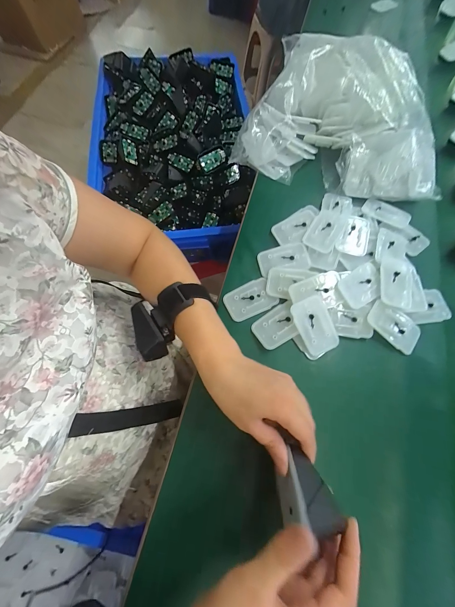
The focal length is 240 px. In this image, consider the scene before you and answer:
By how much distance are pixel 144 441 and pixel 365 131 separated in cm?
56.4

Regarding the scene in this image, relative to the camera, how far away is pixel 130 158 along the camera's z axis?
1.822 feet

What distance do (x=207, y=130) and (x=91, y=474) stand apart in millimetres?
696

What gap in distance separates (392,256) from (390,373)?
155 millimetres

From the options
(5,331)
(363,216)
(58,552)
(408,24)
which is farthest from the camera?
(408,24)

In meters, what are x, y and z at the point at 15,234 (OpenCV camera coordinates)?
(-0.143, -0.047, 0.163)

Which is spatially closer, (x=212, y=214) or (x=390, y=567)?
(x=390, y=567)

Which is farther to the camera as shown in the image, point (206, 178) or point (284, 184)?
point (206, 178)

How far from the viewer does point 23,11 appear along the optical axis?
3.798ft

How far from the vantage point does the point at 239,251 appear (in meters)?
0.367

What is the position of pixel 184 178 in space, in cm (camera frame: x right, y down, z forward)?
(-9.9, -29.1, 56.1)

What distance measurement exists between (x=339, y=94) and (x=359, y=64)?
0.042 metres

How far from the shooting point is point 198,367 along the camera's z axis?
9.57 inches

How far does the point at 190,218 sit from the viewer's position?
57.6 centimetres

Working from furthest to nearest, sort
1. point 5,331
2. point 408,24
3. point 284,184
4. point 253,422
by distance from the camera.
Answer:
point 408,24 → point 284,184 → point 253,422 → point 5,331

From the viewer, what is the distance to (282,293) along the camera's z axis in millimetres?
328

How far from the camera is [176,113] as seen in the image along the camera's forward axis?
0.593m

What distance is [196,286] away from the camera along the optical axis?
0.926 ft

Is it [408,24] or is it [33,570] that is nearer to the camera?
[33,570]

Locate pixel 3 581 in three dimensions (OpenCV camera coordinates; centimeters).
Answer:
(-38.5, 47.7, 43.1)

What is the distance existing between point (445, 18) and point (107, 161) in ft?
2.840

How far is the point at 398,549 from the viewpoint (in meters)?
0.243

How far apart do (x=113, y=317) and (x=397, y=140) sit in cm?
48.0
